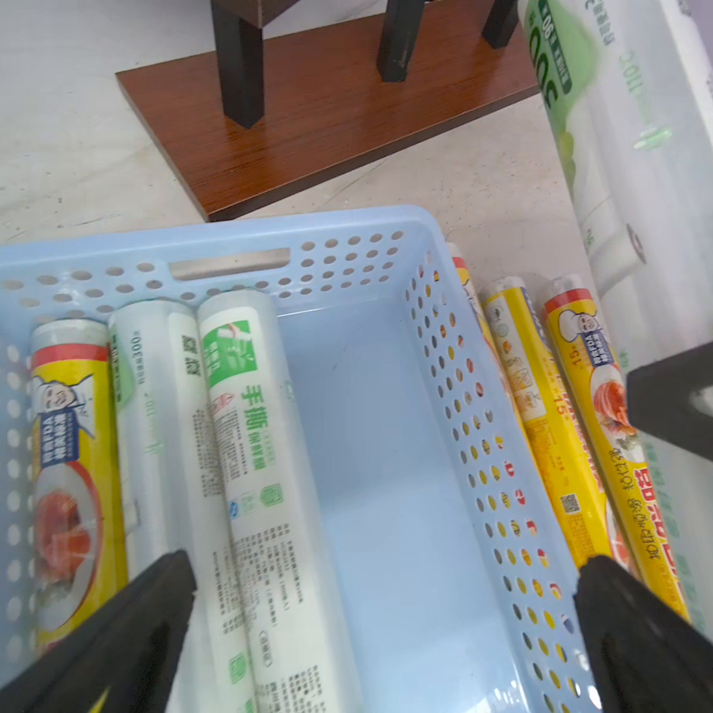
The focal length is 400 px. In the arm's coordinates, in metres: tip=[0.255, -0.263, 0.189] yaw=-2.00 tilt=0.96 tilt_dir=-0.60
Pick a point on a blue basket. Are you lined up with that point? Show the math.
Blue basket: at (457, 602)
Where the gripper would land if lowered straight down: (332, 573)
Offset right in the image ~ 0.084 m
Offset up in the image ~ -0.015 m
Image right, in the arm's axes = (cos(yaw), sin(yaw)) = (cos(-2.00), sin(-2.00)) = (-0.416, -0.909)
Image up, in the arm's axes = (-sin(yaw), cos(yaw)) = (0.909, -0.416)
Move = offset right * image right + offset up * image up = 0.084 * (-0.416, -0.909) + (-0.015) * (0.909, -0.416) = (-0.049, -0.070) m
Target = tip + move = (0.255, -0.263) + (-0.049, -0.070) = (0.206, -0.333) m
Length of the move = sqrt((-0.049)**2 + (-0.070)**2) = 0.085 m
Lined up (within 0.02 m)? 0.085 >= 0.02, so no
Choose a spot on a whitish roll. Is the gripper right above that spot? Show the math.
Whitish roll: at (295, 615)
Where the gripper would land if lowered straight down: (332, 573)
Offset right in the image ~ -0.018 m
Offset up in the image ~ -0.016 m
Image right, in the arm's axes = (cos(yaw), sin(yaw)) = (cos(-2.00), sin(-2.00)) = (-0.416, -0.909)
Image up, in the arm's axes = (-sin(yaw), cos(yaw)) = (0.909, -0.416)
Move = offset right * image right + offset up * image up = -0.018 * (-0.416, -0.909) + (-0.016) * (0.909, -0.416) = (-0.007, 0.023) m
Target = tip + move = (0.255, -0.263) + (-0.007, 0.023) = (0.248, -0.240) m
Length of the move = sqrt((-0.007)**2 + 0.023**2) = 0.024 m
Lined up (within 0.02 m)? 0.024 >= 0.02, so no
